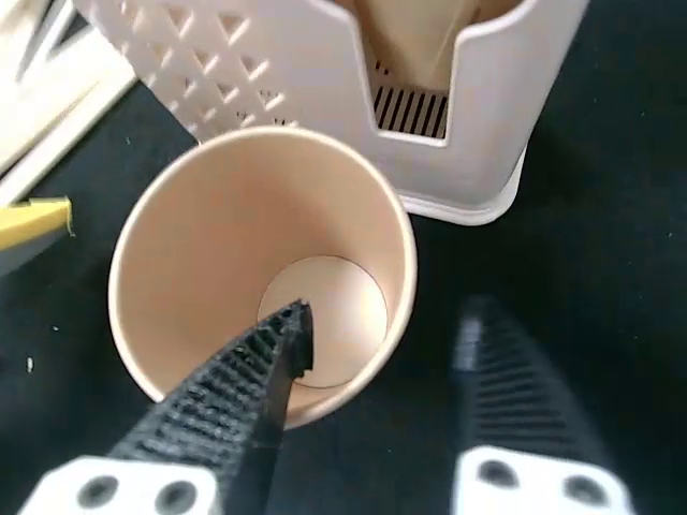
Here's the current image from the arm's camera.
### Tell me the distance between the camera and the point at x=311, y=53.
Roughly 131 millimeters

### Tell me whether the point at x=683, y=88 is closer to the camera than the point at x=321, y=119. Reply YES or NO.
NO

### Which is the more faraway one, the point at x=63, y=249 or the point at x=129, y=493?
The point at x=63, y=249

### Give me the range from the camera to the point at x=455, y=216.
Roughly 198 millimeters

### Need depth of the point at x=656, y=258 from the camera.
Roughly 186 millimeters

